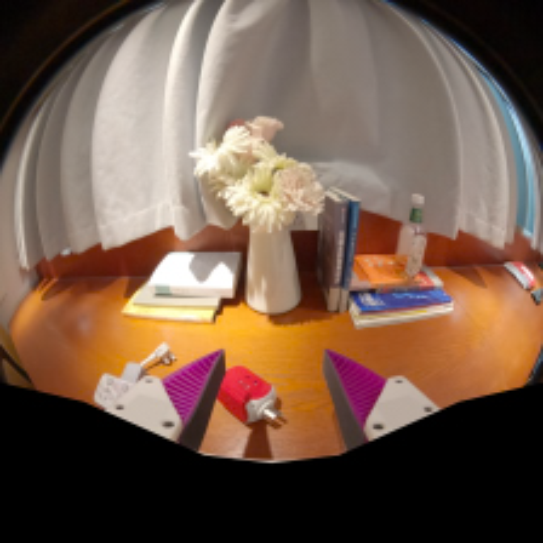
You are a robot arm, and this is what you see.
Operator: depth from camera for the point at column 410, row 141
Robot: Looks like 36.4 centimetres.
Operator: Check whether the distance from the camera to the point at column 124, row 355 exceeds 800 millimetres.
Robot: No
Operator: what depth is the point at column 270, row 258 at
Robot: It's roughly 41.2 centimetres from the lens.
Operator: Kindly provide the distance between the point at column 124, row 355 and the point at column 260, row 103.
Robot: Looks like 63.8 centimetres.
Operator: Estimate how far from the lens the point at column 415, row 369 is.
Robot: About 27.9 centimetres from the camera.
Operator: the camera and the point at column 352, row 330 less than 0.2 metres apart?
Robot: No
